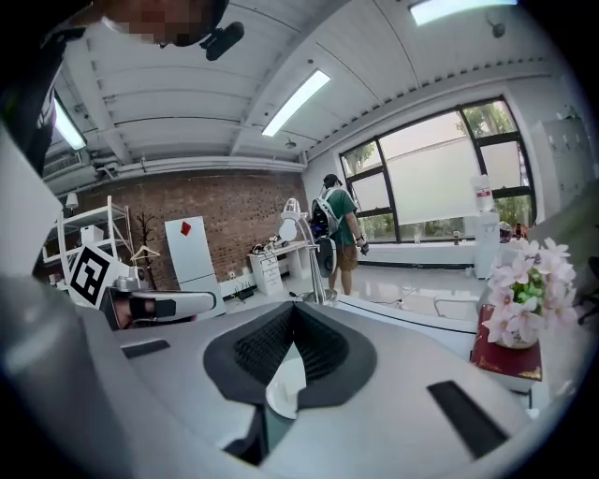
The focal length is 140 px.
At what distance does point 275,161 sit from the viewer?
2.81 meters

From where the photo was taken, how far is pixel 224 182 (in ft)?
8.49

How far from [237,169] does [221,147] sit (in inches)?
22.53

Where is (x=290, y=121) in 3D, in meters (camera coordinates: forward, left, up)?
(2.067, 0.118, 1.991)

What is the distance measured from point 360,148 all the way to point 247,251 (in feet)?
10.75

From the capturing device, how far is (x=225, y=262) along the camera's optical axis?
2514mm

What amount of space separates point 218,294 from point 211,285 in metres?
0.16

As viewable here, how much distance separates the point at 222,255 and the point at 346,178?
3.15 m

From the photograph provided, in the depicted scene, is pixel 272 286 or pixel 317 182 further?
pixel 317 182

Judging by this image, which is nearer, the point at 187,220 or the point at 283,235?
the point at 283,235

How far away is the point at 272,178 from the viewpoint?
3.27 meters

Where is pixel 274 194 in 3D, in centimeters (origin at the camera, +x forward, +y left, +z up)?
(326.7, 54.0, 98.7)

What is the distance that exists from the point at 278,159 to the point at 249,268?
2700 millimetres

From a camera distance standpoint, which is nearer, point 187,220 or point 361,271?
point 187,220

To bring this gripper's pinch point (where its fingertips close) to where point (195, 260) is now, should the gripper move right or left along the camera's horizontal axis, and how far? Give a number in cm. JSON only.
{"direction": "left", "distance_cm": 142.8}

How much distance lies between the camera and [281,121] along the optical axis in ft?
5.22

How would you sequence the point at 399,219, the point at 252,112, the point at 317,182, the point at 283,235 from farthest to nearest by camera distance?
the point at 317,182, the point at 399,219, the point at 252,112, the point at 283,235

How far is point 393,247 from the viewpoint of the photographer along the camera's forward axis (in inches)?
91.08

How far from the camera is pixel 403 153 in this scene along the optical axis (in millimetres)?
2019

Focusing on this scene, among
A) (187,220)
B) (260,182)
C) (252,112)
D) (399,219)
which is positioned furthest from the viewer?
(260,182)

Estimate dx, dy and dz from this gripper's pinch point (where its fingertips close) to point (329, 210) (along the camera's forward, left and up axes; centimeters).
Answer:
(125.4, -32.7, 29.6)

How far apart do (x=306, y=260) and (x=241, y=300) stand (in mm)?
1566

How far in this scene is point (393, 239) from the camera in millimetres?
2538

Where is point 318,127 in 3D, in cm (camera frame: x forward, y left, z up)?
(238.2, -42.0, 213.0)

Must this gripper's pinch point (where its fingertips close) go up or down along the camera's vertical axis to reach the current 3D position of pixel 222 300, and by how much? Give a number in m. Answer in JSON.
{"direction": "down", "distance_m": 0.941}

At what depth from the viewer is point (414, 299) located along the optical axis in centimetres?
136.4

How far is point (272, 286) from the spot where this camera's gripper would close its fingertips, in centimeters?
248.9
